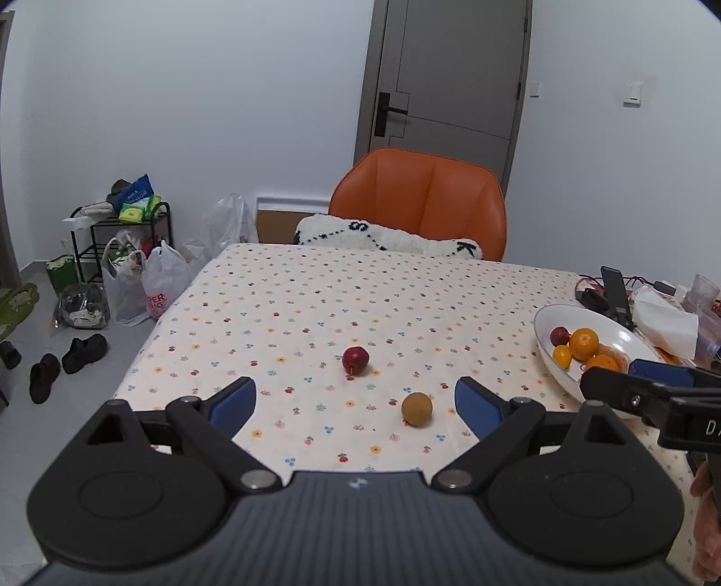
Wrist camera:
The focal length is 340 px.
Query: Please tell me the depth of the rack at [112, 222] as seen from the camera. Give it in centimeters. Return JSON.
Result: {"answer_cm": 140.3}
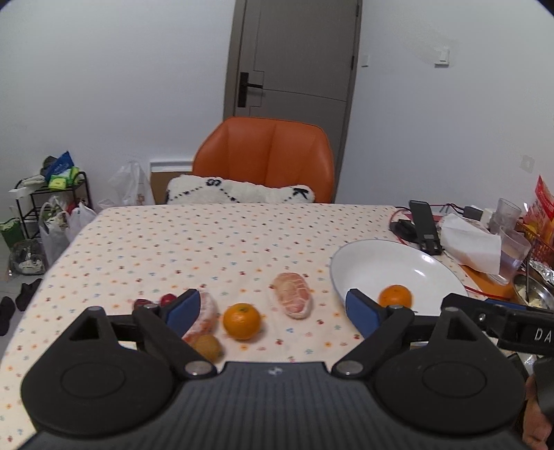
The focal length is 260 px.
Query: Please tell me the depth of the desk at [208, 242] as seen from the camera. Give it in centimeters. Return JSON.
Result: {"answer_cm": 40.0}
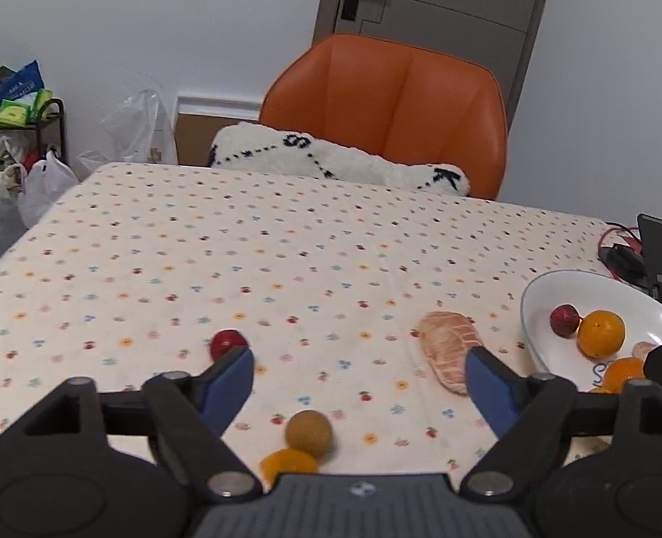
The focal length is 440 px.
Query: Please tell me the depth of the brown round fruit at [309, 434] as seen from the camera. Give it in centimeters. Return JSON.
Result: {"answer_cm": 20.7}
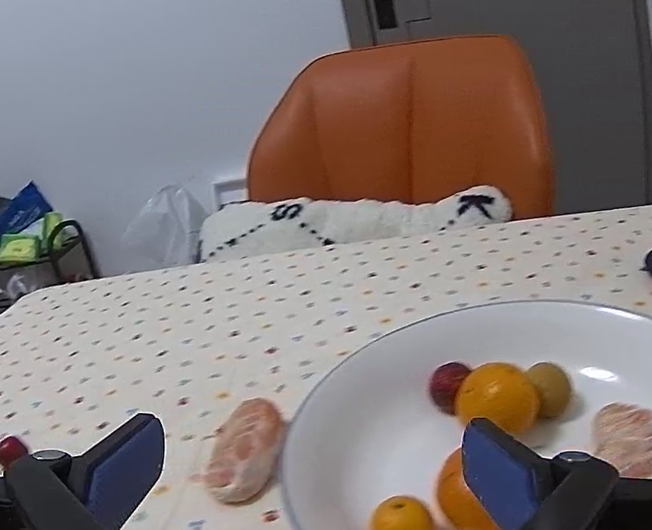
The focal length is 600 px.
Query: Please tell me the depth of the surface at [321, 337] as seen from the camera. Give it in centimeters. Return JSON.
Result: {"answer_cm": 40.6}
